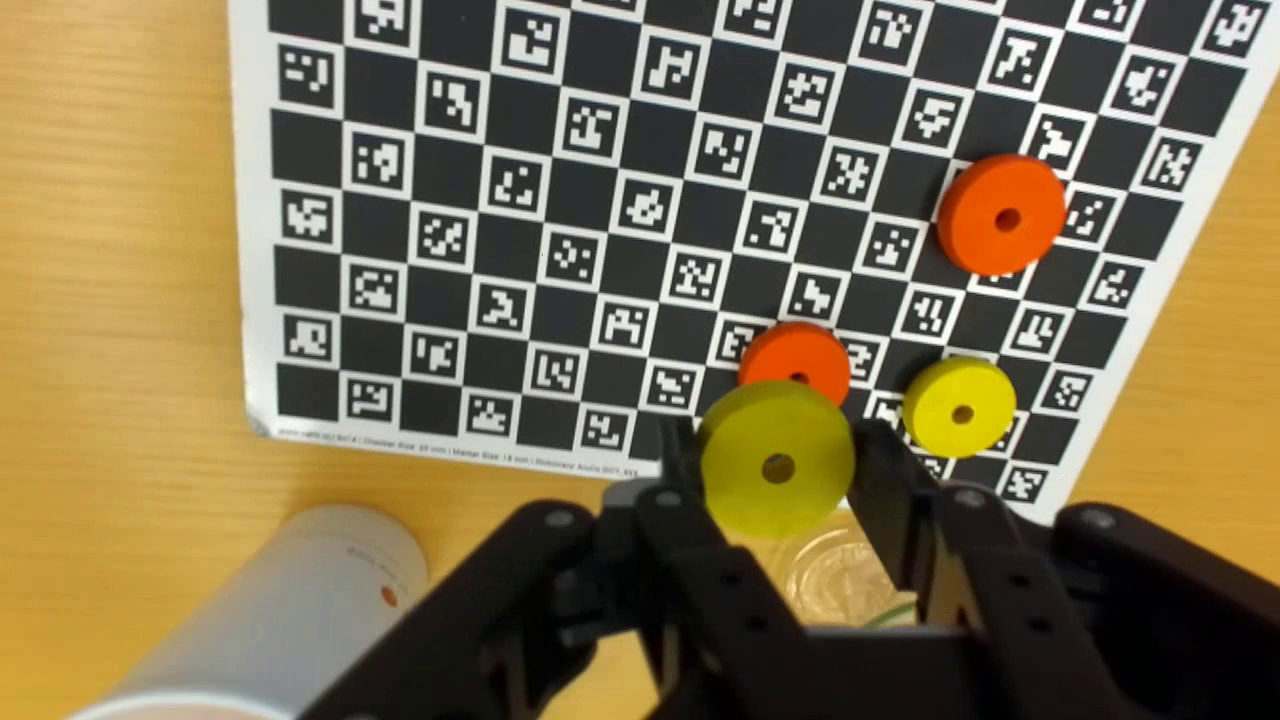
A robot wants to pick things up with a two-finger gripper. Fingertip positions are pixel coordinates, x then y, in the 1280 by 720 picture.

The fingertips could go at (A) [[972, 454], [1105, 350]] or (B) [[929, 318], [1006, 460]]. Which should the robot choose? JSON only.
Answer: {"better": "B", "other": "slips"}

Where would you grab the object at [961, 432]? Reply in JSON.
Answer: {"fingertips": [[893, 451], [1023, 346]]}

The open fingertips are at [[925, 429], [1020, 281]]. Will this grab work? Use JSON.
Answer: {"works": false, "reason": "misses"}

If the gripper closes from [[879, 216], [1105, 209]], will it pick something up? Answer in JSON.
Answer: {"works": true}

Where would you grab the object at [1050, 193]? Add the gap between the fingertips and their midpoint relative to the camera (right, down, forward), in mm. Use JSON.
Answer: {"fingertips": [[941, 295], [1049, 120]], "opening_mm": 59, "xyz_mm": [109, -48, 230]}

